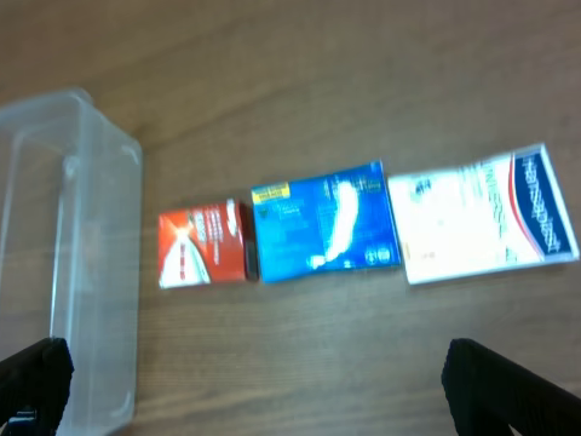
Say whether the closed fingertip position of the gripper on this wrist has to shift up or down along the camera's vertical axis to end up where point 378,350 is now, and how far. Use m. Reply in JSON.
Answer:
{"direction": "down", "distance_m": 0.072}

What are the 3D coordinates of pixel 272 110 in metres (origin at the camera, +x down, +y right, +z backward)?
(-0.107, -0.018, -0.391)

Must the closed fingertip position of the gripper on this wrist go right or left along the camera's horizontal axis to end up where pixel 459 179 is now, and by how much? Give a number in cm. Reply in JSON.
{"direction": "right", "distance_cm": 13.0}

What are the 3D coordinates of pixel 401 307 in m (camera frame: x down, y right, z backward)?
(0.071, 0.088, -0.325)

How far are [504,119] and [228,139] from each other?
0.245 m

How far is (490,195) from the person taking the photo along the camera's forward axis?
11.31 inches

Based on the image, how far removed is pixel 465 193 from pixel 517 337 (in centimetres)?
11.2

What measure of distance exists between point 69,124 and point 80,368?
0.805 ft

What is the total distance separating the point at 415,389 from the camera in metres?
0.310

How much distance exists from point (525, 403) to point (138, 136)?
43.5cm

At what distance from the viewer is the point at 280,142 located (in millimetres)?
382

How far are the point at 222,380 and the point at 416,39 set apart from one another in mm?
356

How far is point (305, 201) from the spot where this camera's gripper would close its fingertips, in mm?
241

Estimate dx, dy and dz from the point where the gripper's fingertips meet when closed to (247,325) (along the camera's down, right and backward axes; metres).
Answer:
(0.063, -0.030, -0.260)

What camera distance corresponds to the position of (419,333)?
0.318 meters

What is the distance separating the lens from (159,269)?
356 mm

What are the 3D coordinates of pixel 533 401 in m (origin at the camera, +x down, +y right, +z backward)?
(0.031, 0.041, -0.070)

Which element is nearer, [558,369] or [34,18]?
[558,369]

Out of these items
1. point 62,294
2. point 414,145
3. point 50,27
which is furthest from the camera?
point 50,27

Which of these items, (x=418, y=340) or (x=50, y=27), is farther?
(x=50, y=27)

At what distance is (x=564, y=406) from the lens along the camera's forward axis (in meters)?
0.066

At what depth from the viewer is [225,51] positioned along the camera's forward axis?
421 millimetres

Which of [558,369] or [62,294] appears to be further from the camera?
[62,294]

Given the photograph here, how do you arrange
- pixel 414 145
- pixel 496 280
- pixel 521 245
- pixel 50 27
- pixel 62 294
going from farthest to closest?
pixel 50 27, pixel 62 294, pixel 414 145, pixel 496 280, pixel 521 245

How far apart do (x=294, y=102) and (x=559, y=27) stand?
22.2 centimetres

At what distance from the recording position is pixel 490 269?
0.925ft

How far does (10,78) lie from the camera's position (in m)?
0.511
